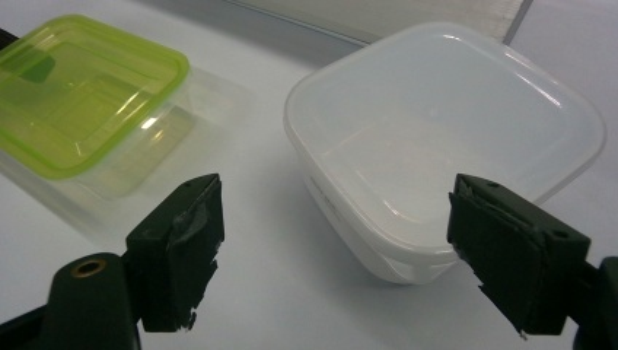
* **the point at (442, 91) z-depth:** 17 centimeters
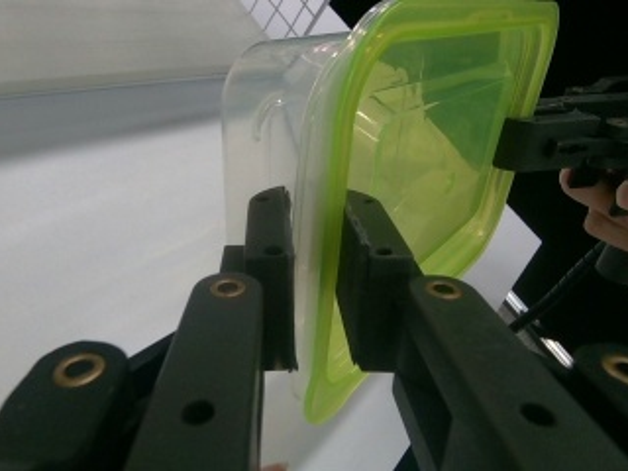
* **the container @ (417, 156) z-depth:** 19 centimeters
